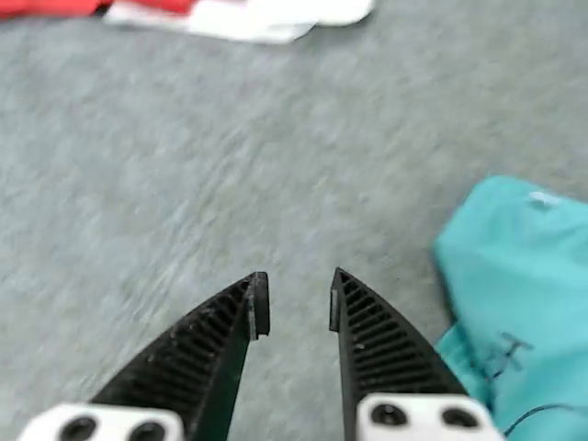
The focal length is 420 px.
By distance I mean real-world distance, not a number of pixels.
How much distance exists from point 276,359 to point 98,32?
0.743 feet

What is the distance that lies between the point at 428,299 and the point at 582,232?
100 millimetres

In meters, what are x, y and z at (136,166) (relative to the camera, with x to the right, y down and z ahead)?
(-0.089, -0.030, 0.253)

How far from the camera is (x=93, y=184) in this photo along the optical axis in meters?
0.251

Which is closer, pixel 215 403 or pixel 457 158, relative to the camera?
pixel 215 403

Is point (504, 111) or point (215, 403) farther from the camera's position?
point (504, 111)

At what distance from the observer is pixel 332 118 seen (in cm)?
26.5

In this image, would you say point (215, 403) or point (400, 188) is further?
point (400, 188)

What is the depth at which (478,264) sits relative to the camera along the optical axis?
25.2 cm

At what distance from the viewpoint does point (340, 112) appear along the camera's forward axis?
26.6 cm

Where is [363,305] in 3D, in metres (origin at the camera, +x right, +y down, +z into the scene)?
(0.022, 0.025, 0.116)

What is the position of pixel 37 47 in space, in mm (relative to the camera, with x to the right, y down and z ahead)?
(-147, -100, 249)

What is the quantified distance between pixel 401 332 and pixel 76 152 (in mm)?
223

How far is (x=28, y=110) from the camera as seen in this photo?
9.75 inches

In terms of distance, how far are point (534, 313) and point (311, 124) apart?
17.3 centimetres

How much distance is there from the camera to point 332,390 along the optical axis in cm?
26.1

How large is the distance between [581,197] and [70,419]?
315 mm

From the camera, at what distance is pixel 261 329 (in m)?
0.124

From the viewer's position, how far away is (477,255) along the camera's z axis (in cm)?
25.2

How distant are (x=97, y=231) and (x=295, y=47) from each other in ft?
0.545

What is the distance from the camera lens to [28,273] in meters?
0.246
